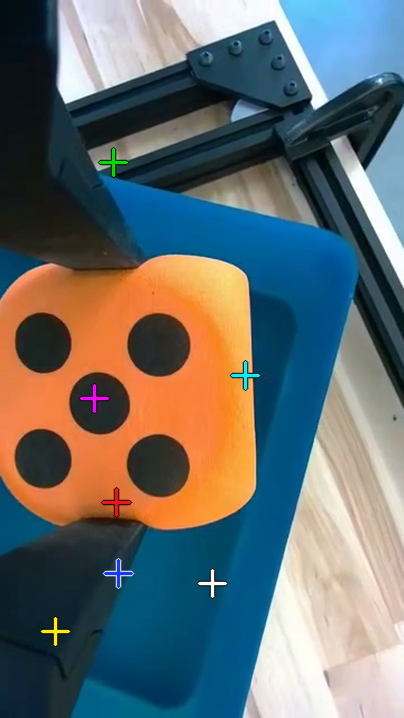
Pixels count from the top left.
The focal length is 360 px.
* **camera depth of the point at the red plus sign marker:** 10 cm
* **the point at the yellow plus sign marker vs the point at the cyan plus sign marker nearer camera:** The point at the yellow plus sign marker
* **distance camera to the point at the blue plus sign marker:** 8 cm
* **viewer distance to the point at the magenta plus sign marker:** 10 cm
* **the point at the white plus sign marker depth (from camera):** 20 cm
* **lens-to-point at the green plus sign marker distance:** 24 cm
